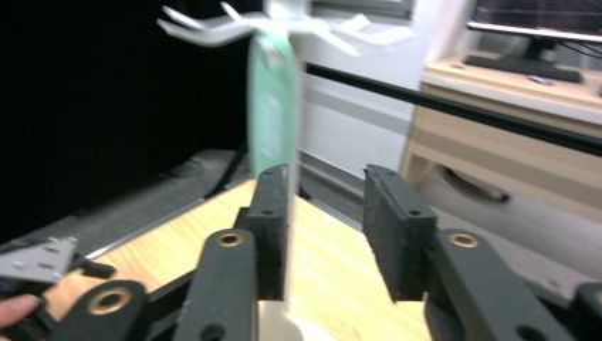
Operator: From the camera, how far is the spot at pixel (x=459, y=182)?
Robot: 6.3 feet
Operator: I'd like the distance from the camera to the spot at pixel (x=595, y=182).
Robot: 3.6 feet
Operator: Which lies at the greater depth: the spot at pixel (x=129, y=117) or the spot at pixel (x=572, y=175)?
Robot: The spot at pixel (x=129, y=117)
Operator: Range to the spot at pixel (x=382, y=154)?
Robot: 5.3 feet
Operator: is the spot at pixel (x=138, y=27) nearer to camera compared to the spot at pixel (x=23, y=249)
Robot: No
